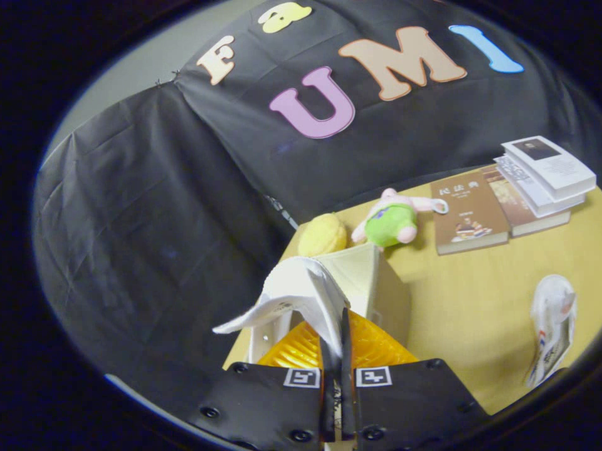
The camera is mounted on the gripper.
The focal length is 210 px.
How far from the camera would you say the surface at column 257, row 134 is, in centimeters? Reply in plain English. Relative to the camera, the surface at column 257, row 134 sits at a depth of 86.6 cm.
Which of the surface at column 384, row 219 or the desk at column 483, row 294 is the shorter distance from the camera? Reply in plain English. Between the surface at column 384, row 219 and the desk at column 483, row 294, the one more in the foreground is the desk at column 483, row 294.
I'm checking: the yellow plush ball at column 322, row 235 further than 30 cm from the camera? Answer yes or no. Yes.
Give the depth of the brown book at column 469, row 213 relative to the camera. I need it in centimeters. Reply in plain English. The brown book at column 469, row 213 lies at roughly 34.6 cm from the camera.
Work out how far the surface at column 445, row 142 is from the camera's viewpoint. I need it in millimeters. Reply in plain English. Seen from the camera, the surface at column 445, row 142 lies at a depth of 554 mm.
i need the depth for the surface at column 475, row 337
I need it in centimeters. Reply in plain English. The estimated depth of the surface at column 475, row 337 from the camera is 18.4 cm.
